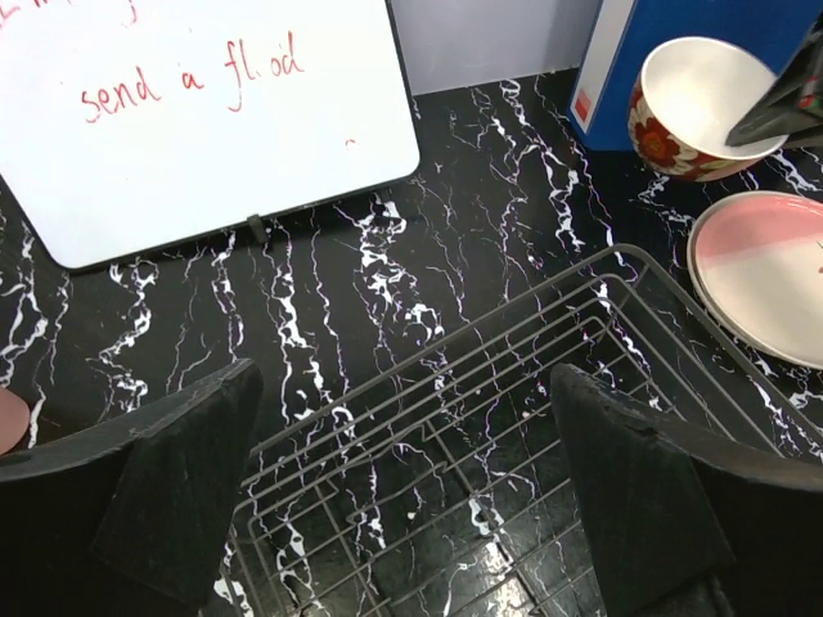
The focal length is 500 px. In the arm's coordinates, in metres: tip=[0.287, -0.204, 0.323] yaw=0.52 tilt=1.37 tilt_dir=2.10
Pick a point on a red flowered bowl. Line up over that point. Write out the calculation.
Red flowered bowl: at (698, 84)
Spot straight below the gripper: (413, 514)
Gap right in the image ~ 0.224 m
Gap up in the image ~ 0.295 m
Image right, in the arm's axes = (cos(yaw), sin(yaw)) = (cos(0.52), sin(0.52)) = (0.868, 0.497)
Image up, in the arm's axes = (-sin(yaw), cos(yaw)) = (-0.497, 0.868)
Move = gap right * image right + gap up * image up = 0.224 * (0.868, 0.497) + 0.295 * (-0.497, 0.868) = (0.048, 0.367) m
Goal = tip + move = (0.287, -0.204) + (0.048, 0.367) = (0.335, 0.163) m
Length of the move = sqrt(0.048**2 + 0.367**2) = 0.370 m
Lined up to begin with (within 0.02 m)? 0.370 >= 0.02, so no
